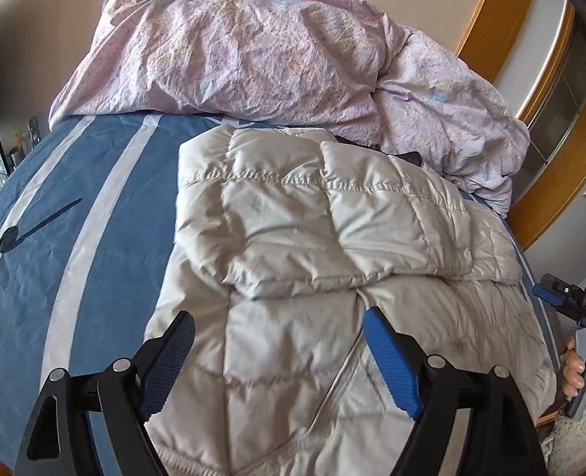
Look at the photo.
I'm trying to tell which is farther from the camera, the cream quilted puffer jacket @ (322,306) or the crumpled lilac duvet @ (281,61).
The crumpled lilac duvet.
I'm trying to tell which is farther from the camera, the spot at (387,90) or the spot at (453,270).
The spot at (387,90).
I'm trying to tell which is farther from the camera, the spot at (135,91) or the spot at (396,92).
The spot at (396,92).
